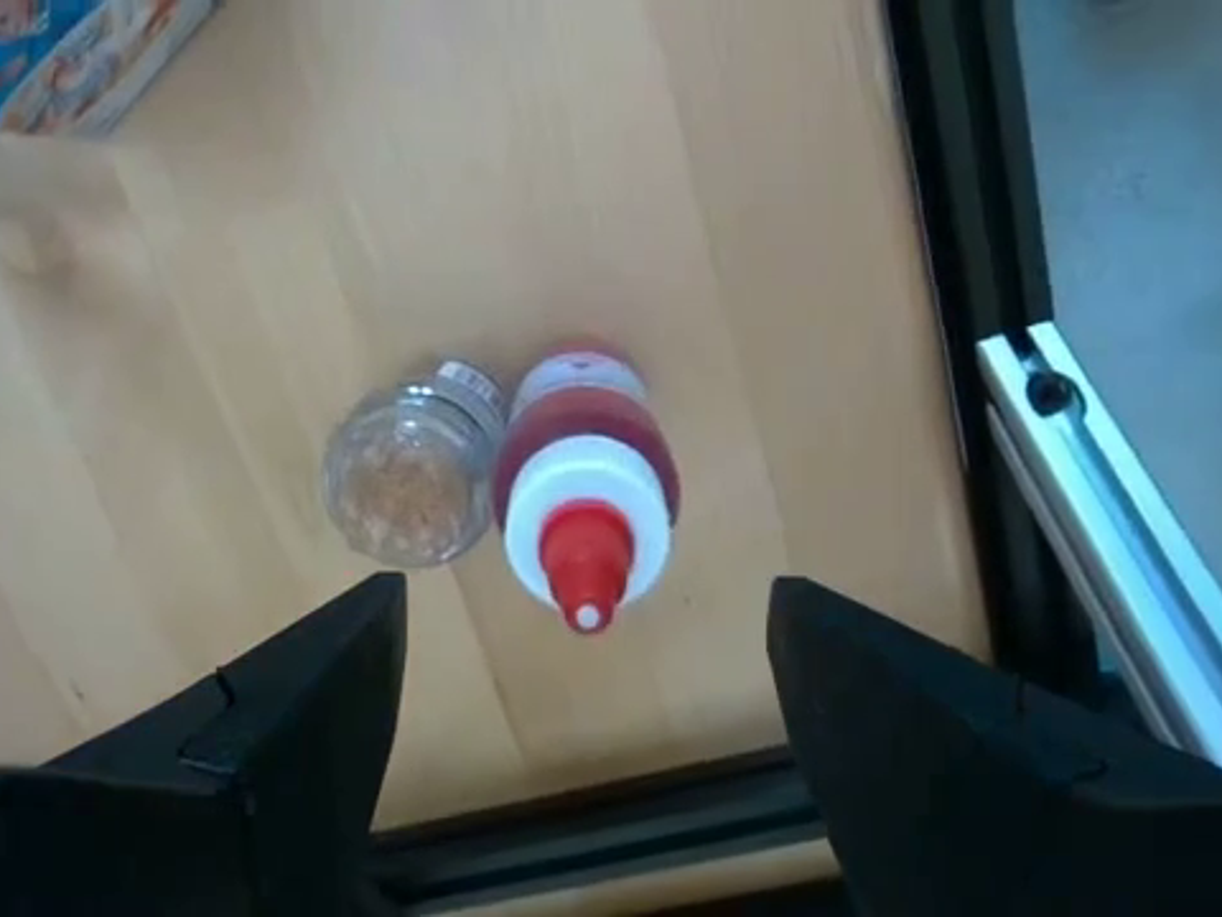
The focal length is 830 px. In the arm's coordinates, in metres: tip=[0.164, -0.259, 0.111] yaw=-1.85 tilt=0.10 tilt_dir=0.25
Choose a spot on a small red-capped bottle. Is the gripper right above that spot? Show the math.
Small red-capped bottle: pixel (584, 482)
Spot straight below the gripper: (583, 590)
Error right in the image ≈ 0.000 m
Error up in the image ≈ 0.010 m
Image right, in the arm's axes = (cos(yaw), sin(yaw)) = (cos(-1.85), sin(-1.85)) = (-0.276, -0.961)
Image up, in the arm's axes = (-sin(yaw), cos(yaw)) = (0.961, -0.276)
Move = error right × image right + error up × image up = 0.000 × (-0.276, -0.961) + 0.010 × (0.961, -0.276) = (0.010, -0.003) m
New position = tip + move = (0.164, -0.259) + (0.010, -0.003) = (0.174, -0.262) m
Length of the move = √(0.010² + (-0.003)²) = 0.010 m
Lined up (within 0.02 m)? 0.010 < 0.02, so yes
